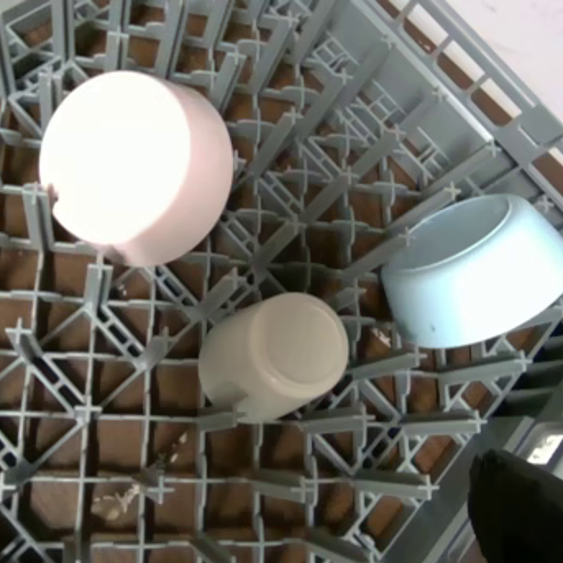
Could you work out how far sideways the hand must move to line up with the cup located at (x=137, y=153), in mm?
Left by 39 mm
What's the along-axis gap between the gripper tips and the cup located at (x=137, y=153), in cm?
22.3 cm
